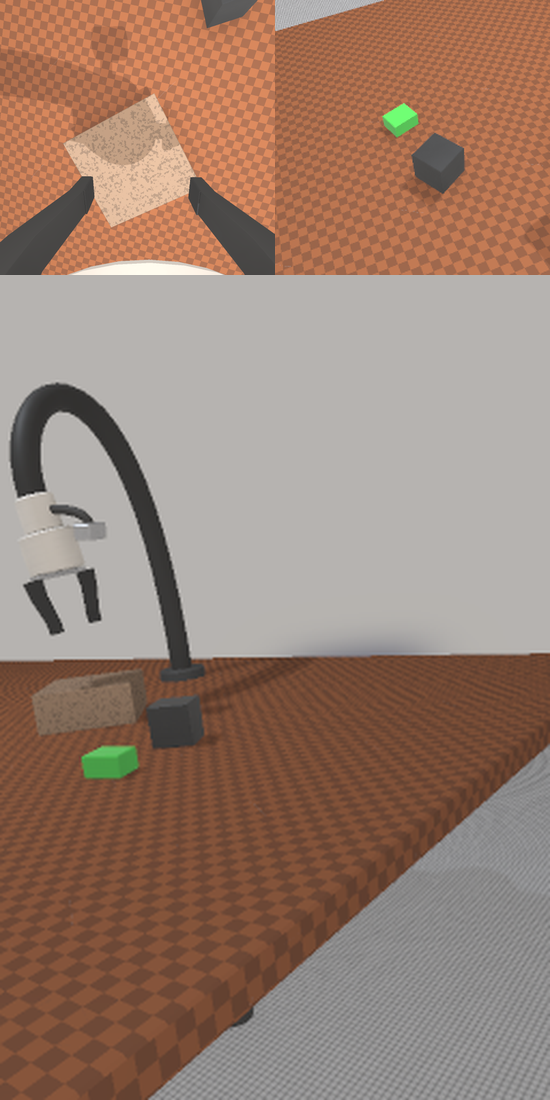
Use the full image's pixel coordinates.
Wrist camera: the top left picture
The lateral shift required before the jaws line up with the box seen at (132, 161) is 1.0 cm to the left.
The fingertips would come level with the box seen at (132, 161) after a forward move of 8.5 cm.
